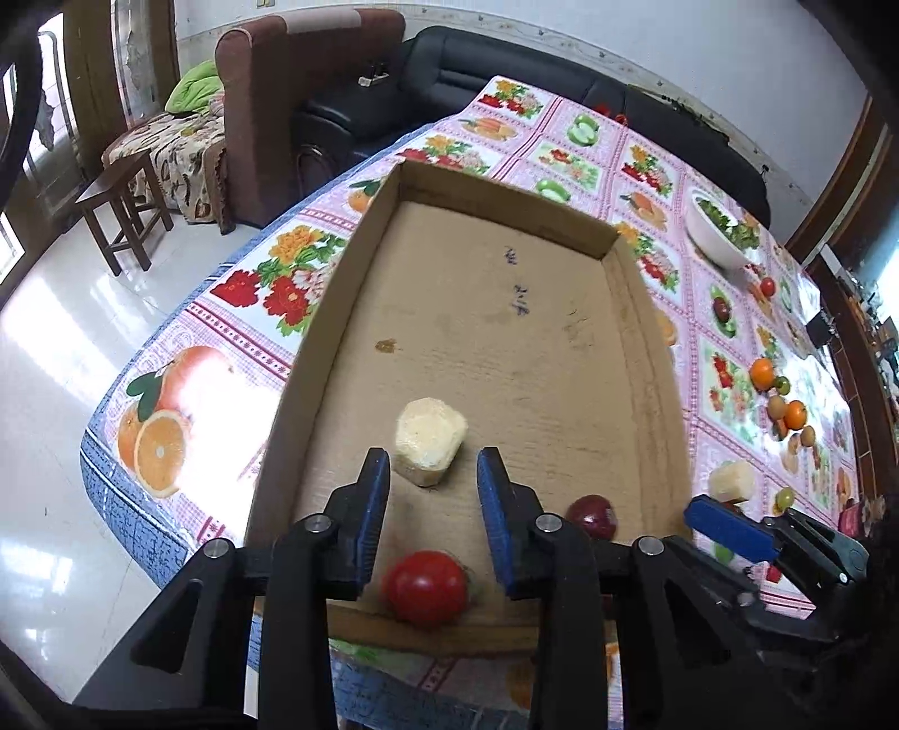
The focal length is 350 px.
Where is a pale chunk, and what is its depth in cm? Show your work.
Position in the image: (432, 429)
Edge pixels: (397, 425), (454, 456)
Span in the image = sqrt((454 - 397)^2 + (456 - 425)^2) = 65 px
True span: about 2.7 cm
Depth = focal length * true span / span in the image = 350 * 2.7 / 65 = 14.5 cm
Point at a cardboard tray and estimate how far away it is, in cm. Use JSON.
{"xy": [488, 297], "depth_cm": 22.7}
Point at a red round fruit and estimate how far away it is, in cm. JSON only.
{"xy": [426, 589], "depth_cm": 11.0}
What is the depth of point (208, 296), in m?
0.20
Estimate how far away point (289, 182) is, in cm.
122.4
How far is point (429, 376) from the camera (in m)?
0.19
